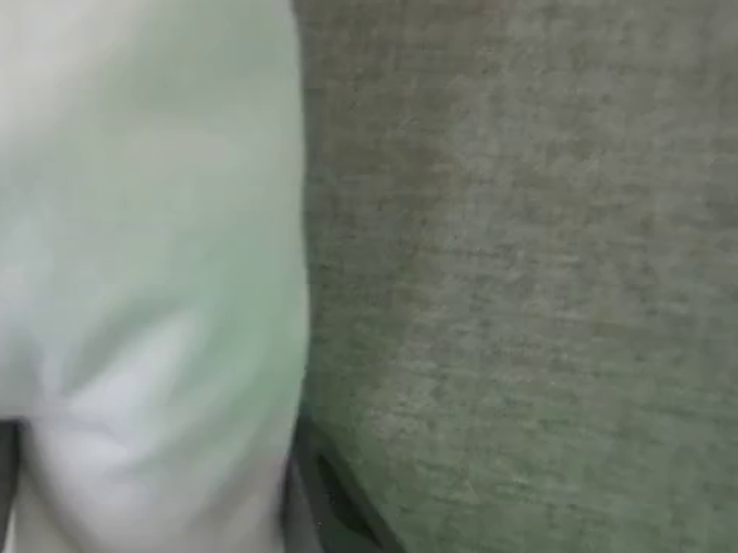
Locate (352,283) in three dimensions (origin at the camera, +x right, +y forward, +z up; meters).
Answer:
(-0.002, 0.103, -0.001)

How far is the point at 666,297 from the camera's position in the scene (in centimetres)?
10.0

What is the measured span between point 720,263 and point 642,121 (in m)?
0.018

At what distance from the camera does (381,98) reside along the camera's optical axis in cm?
10.2

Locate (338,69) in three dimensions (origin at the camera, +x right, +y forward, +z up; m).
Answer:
(-0.004, 0.102, 0.027)

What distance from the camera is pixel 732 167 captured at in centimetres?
9.9

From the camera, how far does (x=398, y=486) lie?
10.0 cm

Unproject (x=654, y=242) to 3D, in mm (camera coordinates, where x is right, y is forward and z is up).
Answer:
(32, 100, 4)

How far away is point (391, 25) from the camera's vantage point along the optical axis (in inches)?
3.98

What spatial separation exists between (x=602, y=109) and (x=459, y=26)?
19 millimetres

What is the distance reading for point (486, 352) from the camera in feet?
0.331

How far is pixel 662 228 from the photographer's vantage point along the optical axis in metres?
0.100

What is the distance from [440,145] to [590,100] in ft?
0.056

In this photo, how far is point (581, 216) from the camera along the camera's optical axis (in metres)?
0.101

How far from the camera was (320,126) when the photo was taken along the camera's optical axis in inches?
4.03
